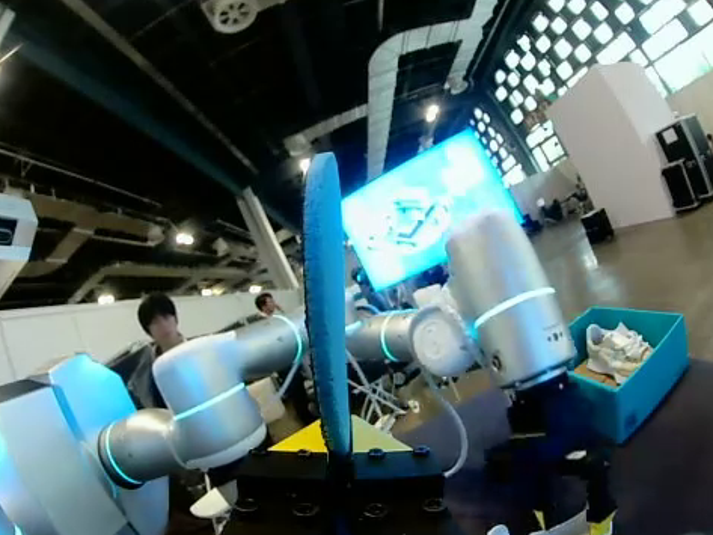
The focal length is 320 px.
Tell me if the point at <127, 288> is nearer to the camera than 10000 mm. Yep.
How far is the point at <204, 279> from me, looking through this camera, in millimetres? 6575 mm.
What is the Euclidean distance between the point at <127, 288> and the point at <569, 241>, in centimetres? Approximately 871.1 cm.
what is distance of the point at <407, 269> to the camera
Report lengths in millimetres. Depth: 1937 mm.
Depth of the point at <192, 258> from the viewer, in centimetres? The camera is 633.5 cm from the point at <192, 258>.
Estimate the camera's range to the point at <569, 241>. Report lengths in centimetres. 519.4 cm.
